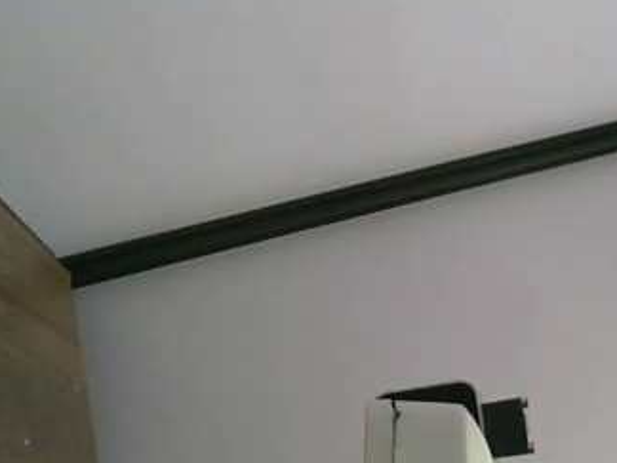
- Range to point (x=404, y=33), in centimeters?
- The camera is 70.9cm from point (x=404, y=33).
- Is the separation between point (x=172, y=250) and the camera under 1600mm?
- Yes
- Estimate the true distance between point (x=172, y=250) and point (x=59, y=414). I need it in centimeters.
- Straight line: 25.5cm.
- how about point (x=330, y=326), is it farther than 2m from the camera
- No
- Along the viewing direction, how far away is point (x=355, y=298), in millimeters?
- That's 864mm.
